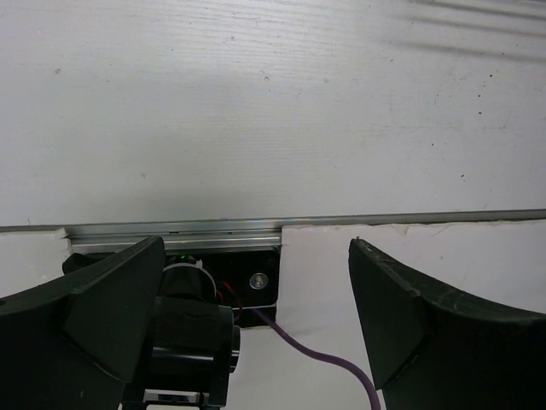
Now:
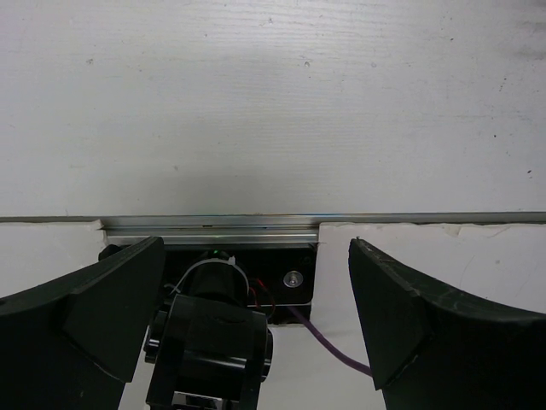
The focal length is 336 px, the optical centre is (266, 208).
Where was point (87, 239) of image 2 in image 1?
[50, 248]
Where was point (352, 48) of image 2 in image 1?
[307, 65]
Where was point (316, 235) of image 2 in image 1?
[279, 238]
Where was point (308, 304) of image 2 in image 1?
[273, 305]
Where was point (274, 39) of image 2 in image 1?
[236, 55]
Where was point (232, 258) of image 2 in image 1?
[199, 262]
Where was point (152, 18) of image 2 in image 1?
[120, 32]
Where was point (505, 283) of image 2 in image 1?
[449, 277]
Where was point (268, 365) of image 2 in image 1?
[236, 356]
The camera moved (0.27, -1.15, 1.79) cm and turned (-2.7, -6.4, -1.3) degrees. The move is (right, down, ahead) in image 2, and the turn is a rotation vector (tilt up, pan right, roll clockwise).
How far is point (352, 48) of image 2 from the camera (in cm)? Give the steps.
Match in image 1: (307, 65)
Lens distortion: small
Without the rotation = (307, 65) rotated by (2.7, 6.4, 1.3) degrees = (351, 44)
Disparity in y = 44 - 48 = -4 px, too small to triangulate
Estimated depth: about 26.3 cm
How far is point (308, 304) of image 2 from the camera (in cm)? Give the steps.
Match in image 1: (273, 305)
Lens distortion: small
Without the rotation = (273, 305) rotated by (2.7, 6.4, 1.3) degrees = (308, 289)
Disparity in y = 289 - 304 = -15 px
Pixels from centre = 289 - 208 = 81 px
Depth = (focal length * move down - pixels from centre * move ahead) / disparity = (336 * (-1.15) - 81 * 1.79) / (-15) = (-386.4 - 144.99) / (-15) = -531.39 / (-15) = 35.4 cm
